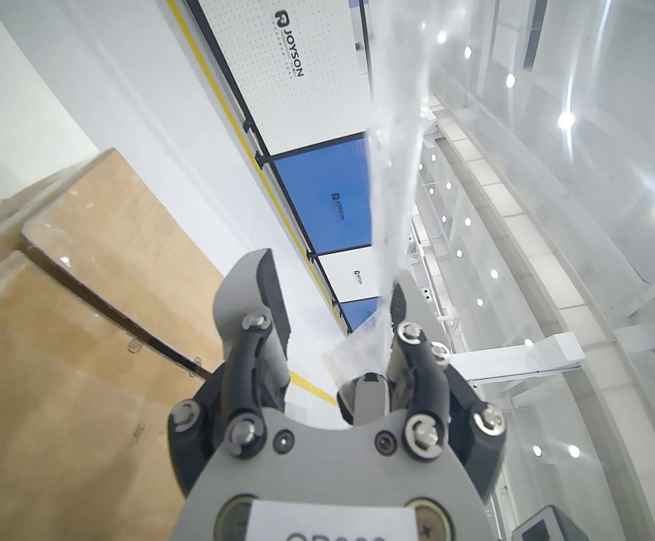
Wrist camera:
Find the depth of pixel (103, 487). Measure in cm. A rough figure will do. approximately 13 centimeters
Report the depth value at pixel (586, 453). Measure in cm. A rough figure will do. approximately 370 centimeters
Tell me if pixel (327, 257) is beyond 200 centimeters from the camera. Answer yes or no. yes
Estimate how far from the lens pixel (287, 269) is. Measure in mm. approximately 2589 millimeters
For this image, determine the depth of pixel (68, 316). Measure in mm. approximately 120 millimeters
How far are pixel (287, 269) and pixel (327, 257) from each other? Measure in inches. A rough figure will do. approximately 38 inches
